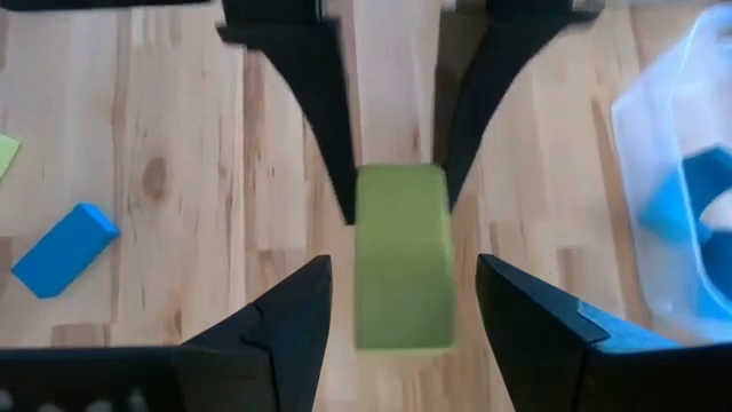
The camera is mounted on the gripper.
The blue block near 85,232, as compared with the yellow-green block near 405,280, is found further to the left in the image.
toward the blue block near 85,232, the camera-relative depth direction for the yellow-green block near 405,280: farther
